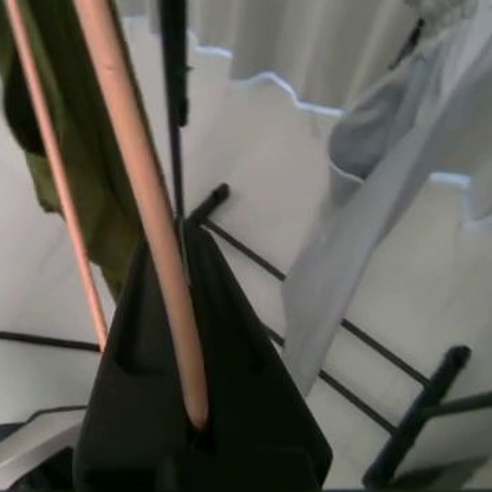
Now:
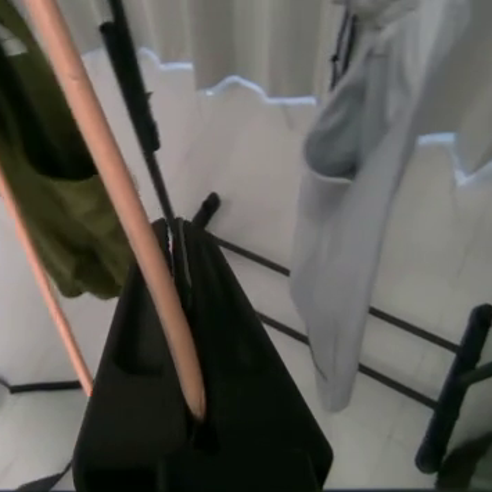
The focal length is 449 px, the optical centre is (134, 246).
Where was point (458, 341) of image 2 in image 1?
[428, 375]
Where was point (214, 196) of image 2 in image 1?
[224, 187]
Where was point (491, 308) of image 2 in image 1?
[467, 350]
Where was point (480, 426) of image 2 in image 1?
[431, 457]
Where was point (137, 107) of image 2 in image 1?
[174, 77]
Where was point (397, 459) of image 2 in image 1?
[345, 475]
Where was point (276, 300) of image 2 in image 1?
[265, 301]
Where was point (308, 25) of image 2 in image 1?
[356, 37]
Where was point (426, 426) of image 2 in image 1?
[380, 448]
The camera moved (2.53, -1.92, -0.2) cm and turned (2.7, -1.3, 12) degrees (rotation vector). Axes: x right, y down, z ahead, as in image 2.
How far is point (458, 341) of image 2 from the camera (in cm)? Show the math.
In image 1: (428, 375)
Lens distortion: small
With the camera's turn undone = (428, 375) rotated by (-2.7, 1.3, -12) degrees = (470, 333)
Shift in x = 470 - 458 = 12 px
Pixels from centre = 470 - 134 = 336 px
Depth = (focal length * move right - pixels from centre * move ahead) / shift = (449 * 2.53 - 336 * (-0.2)) / 12 = (1135.97 - (-67.2)) / 12 = 1203.17 / 12 = 100.3 cm
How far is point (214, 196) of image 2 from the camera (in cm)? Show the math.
In image 1: (224, 187)
Lens distortion: small
With the camera's turn undone = (224, 187) rotated by (-2.7, 1.3, -12) degrees = (222, 190)
Shift in x = 222 - 214 = 8 px, too small to triangulate
Depth ≈ 134.0 cm
